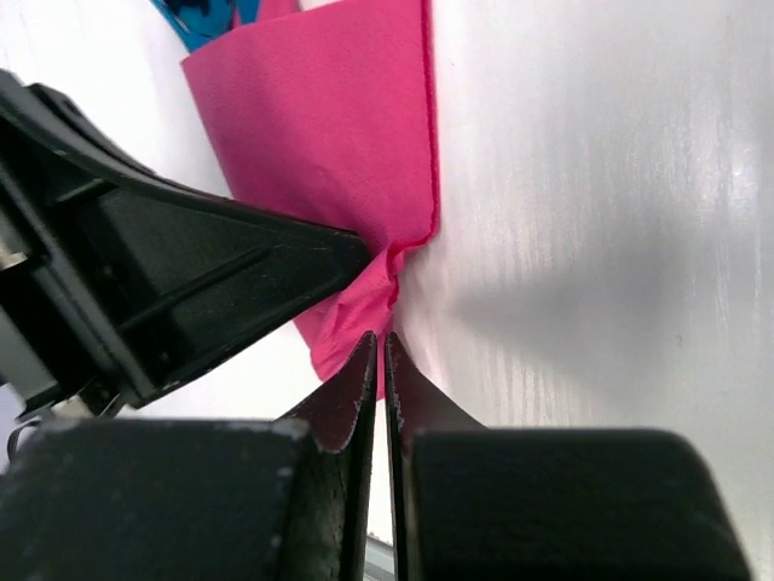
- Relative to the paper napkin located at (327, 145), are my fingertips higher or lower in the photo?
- Lower
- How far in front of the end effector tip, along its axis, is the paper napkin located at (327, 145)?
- About 0.069 m
